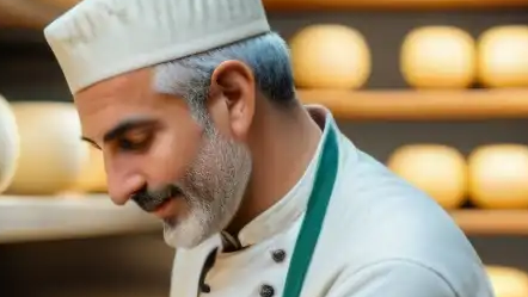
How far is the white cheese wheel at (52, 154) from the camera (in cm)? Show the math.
Opposite edges: (46, 101), (46, 196)
Actual size ≈ 16.7 cm
Size in pixels = 196 − 101 = 95 px
Focal length ≈ 1520 px
Depth = focal length × actual size ÷ size in pixels = 1520 × 16.7 ÷ 95 = 267.2 cm
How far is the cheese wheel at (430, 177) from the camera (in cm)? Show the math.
Opposite edges: (395, 149), (466, 200)
Actual size ≈ 23.4 cm
Size in pixels = √((466 − 395)² + (200 − 149)²) = 87 px
Depth = focal length × actual size ÷ size in pixels = 1520 × 23.4 ÷ 87 = 408.8 cm
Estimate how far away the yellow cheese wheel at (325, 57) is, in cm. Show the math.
Opposite edges: (292, 57), (371, 57)
Actual size ≈ 21.4 cm
Size in pixels = 371 − 292 = 79 px
Depth = focal length × actual size ÷ size in pixels = 1520 × 21.4 ÷ 79 = 411.7 cm
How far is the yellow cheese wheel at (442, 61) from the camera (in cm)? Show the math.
Opposite edges: (399, 57), (476, 57)
Actual size ≈ 20.7 cm
Size in pixels = 476 − 399 = 77 px
Depth = focal length × actual size ÷ size in pixels = 1520 × 20.7 ÷ 77 = 408.6 cm
